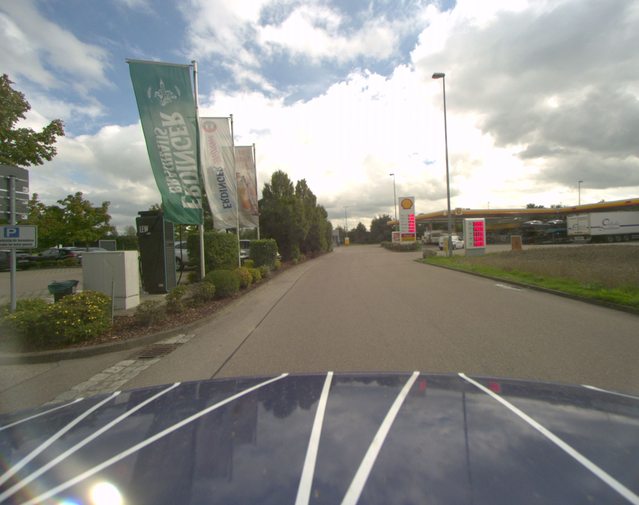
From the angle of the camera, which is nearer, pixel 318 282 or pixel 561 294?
pixel 561 294

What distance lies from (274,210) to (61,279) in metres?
11.1

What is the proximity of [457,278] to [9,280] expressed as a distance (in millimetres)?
22074

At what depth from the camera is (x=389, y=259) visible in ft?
66.7

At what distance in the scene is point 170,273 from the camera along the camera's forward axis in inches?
296

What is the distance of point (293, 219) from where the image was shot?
51.7 ft

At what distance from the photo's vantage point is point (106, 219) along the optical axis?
20304 mm

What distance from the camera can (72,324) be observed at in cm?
402

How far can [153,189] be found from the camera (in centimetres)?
672

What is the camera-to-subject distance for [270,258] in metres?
11.5

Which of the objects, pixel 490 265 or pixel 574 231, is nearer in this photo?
pixel 490 265

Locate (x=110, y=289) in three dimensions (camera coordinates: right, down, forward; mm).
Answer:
(-4560, 802, 5820)

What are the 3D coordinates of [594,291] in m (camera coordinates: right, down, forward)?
(6.80, 0.95, 6.01)

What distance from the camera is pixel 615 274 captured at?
6.78 metres

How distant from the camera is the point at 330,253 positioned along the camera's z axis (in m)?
31.1

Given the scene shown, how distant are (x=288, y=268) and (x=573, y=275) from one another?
1211 centimetres

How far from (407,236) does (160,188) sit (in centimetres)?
3082

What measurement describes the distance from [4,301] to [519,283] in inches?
643

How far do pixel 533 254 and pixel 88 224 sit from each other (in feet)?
98.2

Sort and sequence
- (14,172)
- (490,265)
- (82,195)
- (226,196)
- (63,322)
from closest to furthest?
1. (63,322)
2. (14,172)
3. (226,196)
4. (490,265)
5. (82,195)

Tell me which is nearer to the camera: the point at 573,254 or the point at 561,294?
the point at 561,294

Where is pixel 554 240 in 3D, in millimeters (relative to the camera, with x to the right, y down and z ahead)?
(34322, -1797, 35624)

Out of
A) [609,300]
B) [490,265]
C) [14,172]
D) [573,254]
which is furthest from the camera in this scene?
[573,254]
